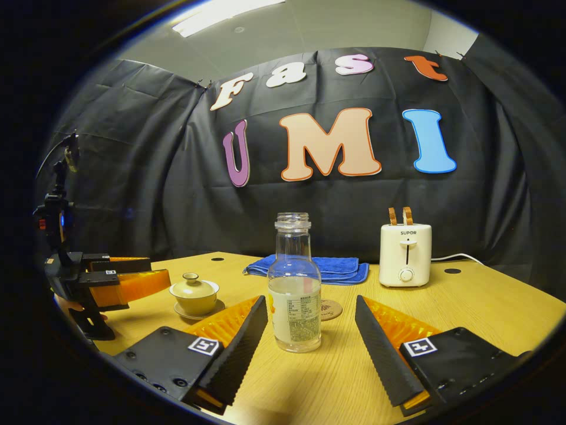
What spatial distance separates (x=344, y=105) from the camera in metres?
0.62

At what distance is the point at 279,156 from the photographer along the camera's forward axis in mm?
753

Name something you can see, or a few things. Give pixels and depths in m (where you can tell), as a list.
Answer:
- desk (499, 301)
- bottle (295, 289): 0.166 m

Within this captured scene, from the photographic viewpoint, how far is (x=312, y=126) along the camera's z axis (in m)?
0.68

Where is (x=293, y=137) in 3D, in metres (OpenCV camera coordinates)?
(0.032, -0.351, 0.720)

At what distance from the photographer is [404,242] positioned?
1.082ft

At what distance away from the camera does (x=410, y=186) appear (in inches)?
20.28

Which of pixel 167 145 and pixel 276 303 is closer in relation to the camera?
pixel 276 303

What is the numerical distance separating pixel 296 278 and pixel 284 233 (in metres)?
0.05

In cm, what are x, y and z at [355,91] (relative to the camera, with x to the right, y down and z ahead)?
(27.4, -58.2, 59.3)

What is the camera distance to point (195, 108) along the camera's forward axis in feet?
3.69

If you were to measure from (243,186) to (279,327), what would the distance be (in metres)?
0.74

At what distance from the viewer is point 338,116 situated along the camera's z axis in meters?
0.63

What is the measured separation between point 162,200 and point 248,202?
0.69 m

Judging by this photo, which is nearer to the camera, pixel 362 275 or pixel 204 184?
pixel 362 275

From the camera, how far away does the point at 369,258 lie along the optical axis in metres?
0.59

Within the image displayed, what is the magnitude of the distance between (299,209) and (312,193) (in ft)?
0.28

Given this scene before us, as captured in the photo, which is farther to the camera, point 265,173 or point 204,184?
point 204,184
